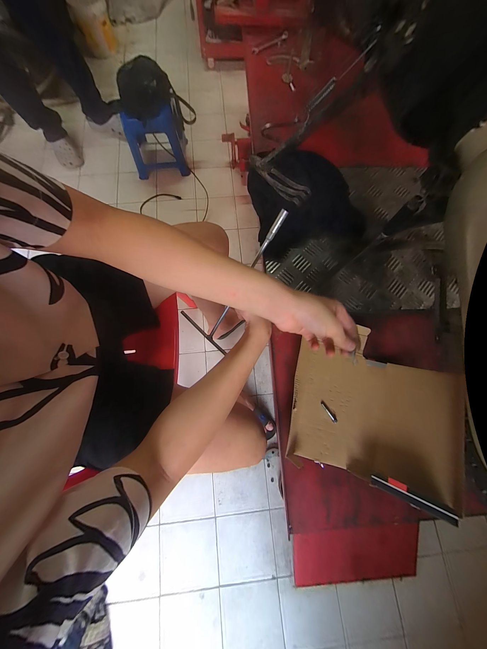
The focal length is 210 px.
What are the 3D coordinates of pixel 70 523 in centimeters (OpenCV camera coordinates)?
(-14.7, 16.9, 17.9)

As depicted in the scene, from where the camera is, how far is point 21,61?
0.981 meters

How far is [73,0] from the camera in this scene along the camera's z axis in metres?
1.059

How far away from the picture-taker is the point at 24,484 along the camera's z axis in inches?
6.43

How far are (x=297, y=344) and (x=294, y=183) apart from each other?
359 millimetres

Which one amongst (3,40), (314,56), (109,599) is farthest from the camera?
(3,40)

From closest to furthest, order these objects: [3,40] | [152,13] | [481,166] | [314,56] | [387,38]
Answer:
[481,166] < [387,38] < [314,56] < [3,40] < [152,13]

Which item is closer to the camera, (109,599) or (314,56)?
(314,56)

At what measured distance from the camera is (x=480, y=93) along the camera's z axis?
0.198m

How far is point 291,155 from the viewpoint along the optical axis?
0.466m

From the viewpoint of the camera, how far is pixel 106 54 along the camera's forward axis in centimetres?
122.7

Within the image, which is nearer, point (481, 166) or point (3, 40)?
point (481, 166)

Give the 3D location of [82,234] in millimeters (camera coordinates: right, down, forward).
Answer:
(-180, -101, 236)

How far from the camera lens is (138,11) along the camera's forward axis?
51.47 inches

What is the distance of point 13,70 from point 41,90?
0.102 m

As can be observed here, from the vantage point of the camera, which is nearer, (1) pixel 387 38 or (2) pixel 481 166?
(2) pixel 481 166

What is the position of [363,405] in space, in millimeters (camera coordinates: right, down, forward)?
(230, 154, 405)

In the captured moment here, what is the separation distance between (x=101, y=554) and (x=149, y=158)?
1.511 meters

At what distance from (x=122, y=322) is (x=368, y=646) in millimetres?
1205

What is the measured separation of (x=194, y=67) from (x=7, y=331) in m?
1.838

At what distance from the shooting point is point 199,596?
697mm

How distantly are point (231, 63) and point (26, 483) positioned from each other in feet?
6.305

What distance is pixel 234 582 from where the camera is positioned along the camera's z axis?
2.294ft
